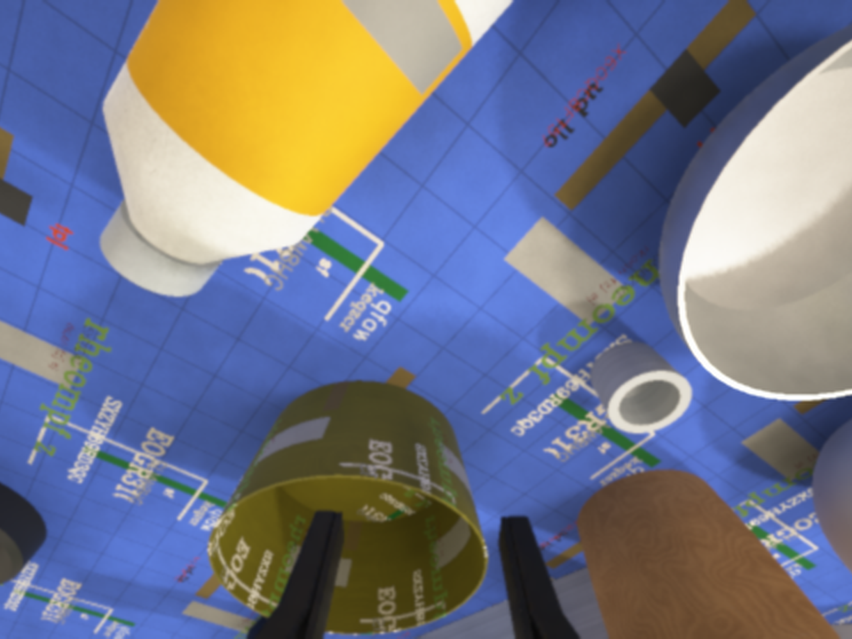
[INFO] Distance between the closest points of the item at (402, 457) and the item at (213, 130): 6.5 cm
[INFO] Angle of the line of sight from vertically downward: 30°
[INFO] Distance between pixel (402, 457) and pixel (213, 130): 11.5 cm
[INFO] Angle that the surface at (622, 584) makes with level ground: 87°
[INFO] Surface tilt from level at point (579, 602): 90°
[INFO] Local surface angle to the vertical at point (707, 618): 1°
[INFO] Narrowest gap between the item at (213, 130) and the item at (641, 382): 12.7 cm
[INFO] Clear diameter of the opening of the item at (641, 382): 2.4 cm
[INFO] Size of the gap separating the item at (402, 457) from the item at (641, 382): 6.6 cm
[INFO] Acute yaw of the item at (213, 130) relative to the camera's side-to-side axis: 44°
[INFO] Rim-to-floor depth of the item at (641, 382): 1.7 cm
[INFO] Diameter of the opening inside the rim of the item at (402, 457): 10.7 cm
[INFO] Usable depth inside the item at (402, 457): 5.2 cm
